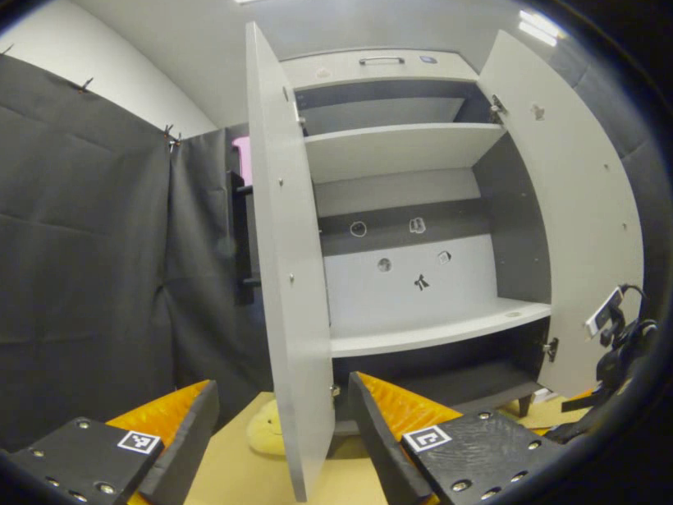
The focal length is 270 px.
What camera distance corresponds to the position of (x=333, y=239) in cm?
78.0

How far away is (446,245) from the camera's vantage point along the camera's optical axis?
77.2 centimetres

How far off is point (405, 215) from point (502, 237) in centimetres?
31.3

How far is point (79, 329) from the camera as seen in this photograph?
21.35 inches

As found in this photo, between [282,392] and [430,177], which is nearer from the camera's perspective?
[282,392]

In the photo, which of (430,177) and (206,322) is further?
(206,322)

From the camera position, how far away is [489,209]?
2.333ft

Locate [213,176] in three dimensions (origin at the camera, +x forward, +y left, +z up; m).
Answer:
(1.179, 0.610, 0.449)

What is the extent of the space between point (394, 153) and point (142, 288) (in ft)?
3.799

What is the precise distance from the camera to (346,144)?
57.7cm

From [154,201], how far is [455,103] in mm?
1400

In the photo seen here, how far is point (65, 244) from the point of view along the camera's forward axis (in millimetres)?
545

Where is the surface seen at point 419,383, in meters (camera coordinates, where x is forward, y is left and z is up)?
(0.606, -0.244, -0.390)

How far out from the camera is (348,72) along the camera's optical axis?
556 millimetres

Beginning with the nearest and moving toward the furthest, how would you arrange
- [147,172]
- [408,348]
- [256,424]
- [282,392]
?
[282,392], [408,348], [256,424], [147,172]

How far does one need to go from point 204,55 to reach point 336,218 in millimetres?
2738

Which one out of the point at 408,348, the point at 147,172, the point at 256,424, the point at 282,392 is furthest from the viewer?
the point at 147,172

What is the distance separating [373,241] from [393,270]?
11.5cm

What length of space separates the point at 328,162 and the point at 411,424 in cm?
67.4

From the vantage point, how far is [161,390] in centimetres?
85.7

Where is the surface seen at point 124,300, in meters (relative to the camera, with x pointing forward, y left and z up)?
(0.801, 0.854, -0.234)

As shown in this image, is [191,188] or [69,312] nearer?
[69,312]

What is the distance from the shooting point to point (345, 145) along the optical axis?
1.899 feet
